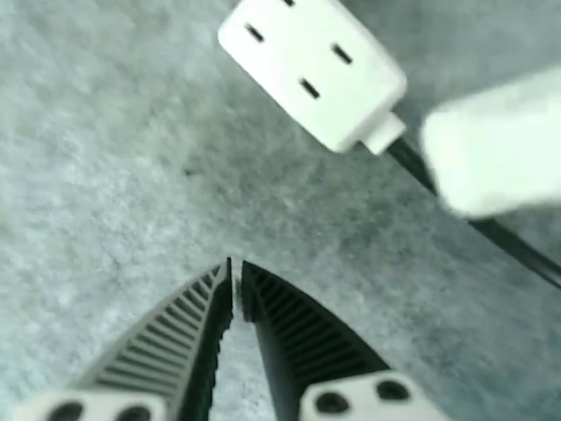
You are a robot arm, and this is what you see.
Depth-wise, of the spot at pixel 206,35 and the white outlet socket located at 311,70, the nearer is the white outlet socket located at 311,70.
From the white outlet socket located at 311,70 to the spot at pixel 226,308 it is 7.0 centimetres.
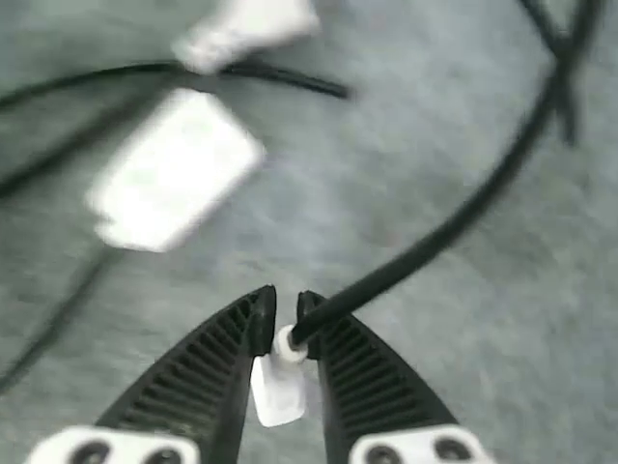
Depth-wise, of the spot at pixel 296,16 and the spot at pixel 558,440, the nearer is the spot at pixel 296,16.
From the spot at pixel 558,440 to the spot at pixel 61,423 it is 21.3 centimetres.
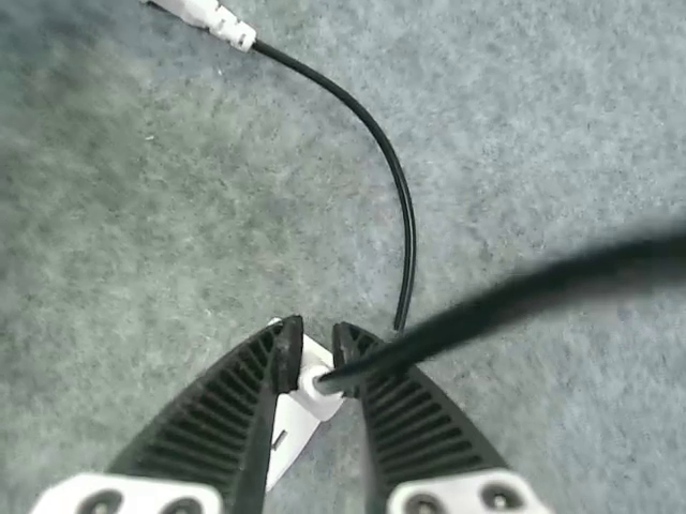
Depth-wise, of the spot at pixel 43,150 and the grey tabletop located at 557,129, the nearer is the spot at pixel 43,150.
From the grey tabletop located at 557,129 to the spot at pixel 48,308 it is 20.1 centimetres.
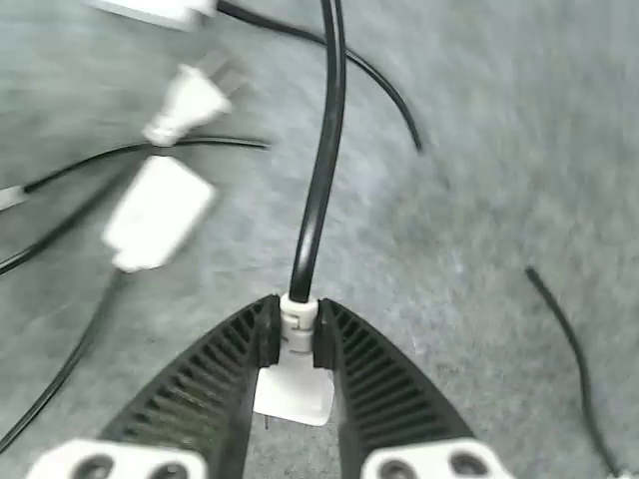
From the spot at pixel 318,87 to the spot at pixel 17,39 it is 14.8 centimetres.
